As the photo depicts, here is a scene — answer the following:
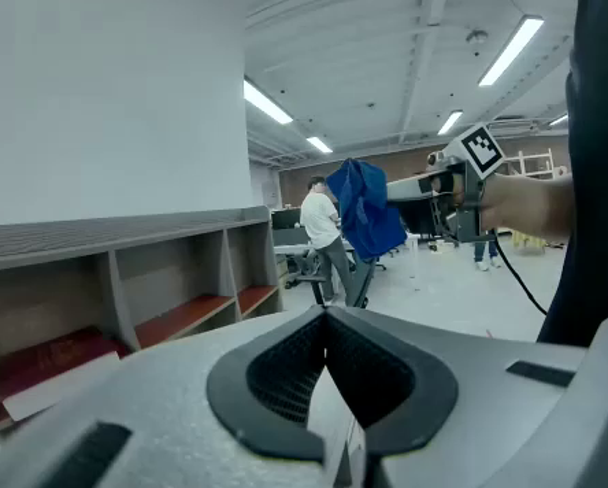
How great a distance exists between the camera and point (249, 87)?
60.95 inches

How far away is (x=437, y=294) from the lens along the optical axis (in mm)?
2398

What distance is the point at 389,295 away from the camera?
270.7cm

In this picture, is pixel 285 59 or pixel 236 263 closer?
pixel 236 263

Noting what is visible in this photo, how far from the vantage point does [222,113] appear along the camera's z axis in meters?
0.739

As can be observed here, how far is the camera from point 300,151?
4.225m

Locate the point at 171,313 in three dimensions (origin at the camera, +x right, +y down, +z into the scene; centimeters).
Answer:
(-36.1, 20.0, 52.5)

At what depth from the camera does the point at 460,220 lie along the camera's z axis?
0.230 metres

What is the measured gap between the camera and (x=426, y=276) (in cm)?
296.7

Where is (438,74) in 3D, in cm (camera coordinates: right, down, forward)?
(189.6, -231.7, 192.3)

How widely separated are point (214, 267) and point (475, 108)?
203.67 inches

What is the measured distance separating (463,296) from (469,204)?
106.57 inches

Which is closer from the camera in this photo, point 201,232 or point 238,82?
point 201,232

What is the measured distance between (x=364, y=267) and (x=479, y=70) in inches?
131.51

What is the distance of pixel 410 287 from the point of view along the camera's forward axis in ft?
9.145

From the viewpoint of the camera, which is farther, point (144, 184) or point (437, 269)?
point (437, 269)

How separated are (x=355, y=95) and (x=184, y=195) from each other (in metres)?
3.121
